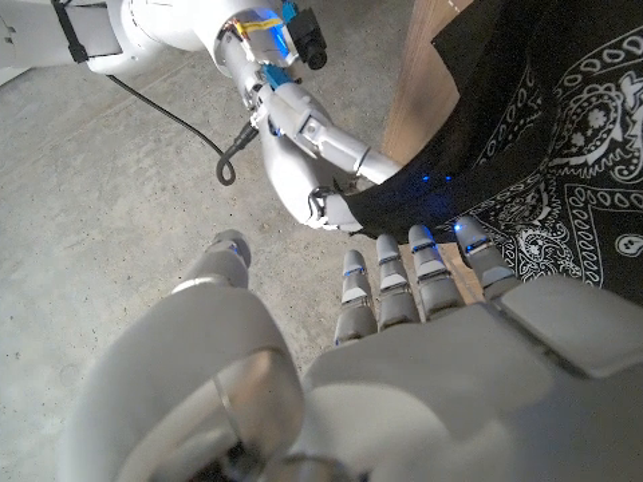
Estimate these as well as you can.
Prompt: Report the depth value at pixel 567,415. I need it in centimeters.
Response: 4.6 centimeters

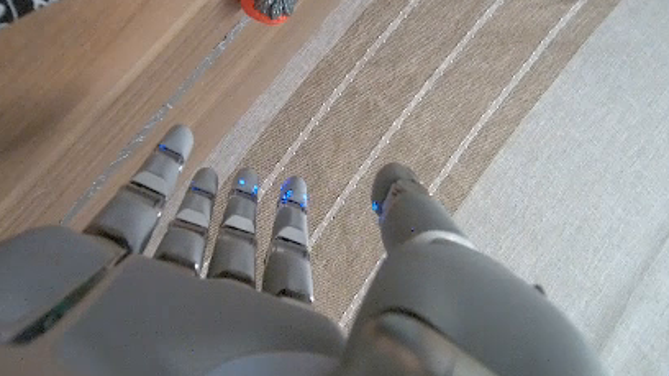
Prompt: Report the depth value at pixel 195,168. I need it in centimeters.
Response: 51.8 centimeters

